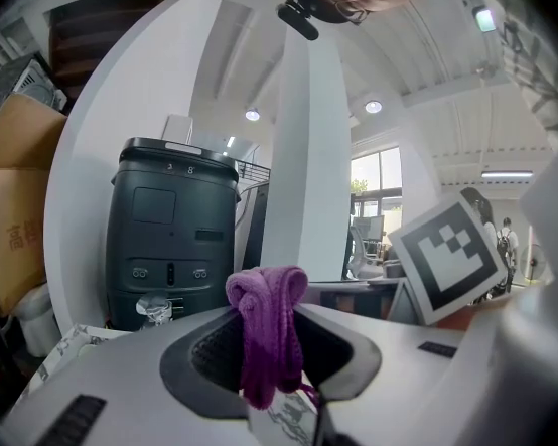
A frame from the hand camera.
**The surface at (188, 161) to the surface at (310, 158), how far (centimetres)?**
43.0 centimetres

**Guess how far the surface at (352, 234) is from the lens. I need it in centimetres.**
168.4 centimetres

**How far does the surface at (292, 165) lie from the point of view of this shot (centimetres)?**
47.8 centimetres

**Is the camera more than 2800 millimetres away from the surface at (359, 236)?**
no

